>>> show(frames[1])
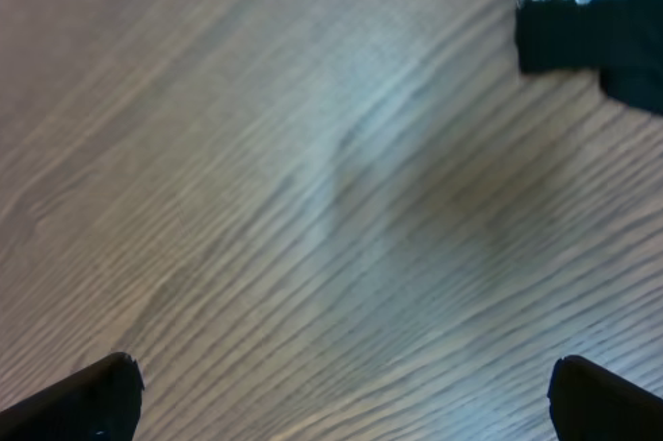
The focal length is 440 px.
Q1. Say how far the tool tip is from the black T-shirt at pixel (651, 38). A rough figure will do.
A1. The fingertips are 8 inches from the black T-shirt at pixel (651, 38).

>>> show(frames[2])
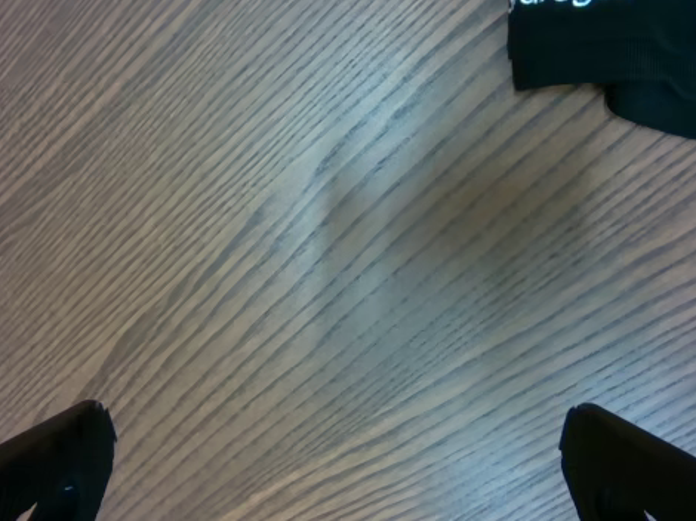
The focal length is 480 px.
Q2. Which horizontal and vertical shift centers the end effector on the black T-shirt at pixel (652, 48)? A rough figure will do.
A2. Go 5 inches right and 3 inches up.

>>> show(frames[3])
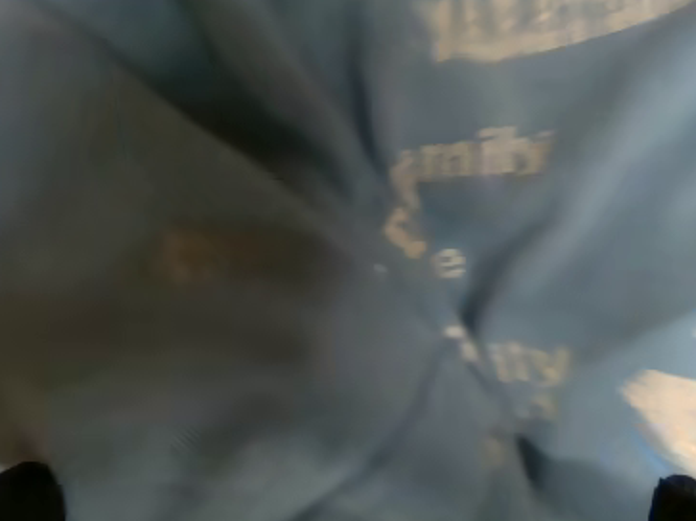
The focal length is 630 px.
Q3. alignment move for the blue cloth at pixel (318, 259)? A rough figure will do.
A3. Just 0 inches left and 1 inch up.

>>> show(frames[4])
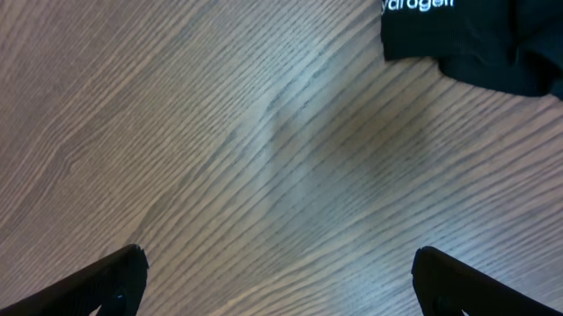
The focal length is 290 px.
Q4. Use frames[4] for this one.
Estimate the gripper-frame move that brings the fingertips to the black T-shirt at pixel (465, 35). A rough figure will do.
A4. 5 inches right, 3 inches up and 5 inches forward from the fingertips.

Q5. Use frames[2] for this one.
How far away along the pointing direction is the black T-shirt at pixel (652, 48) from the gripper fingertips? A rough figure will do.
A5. 5 inches more.

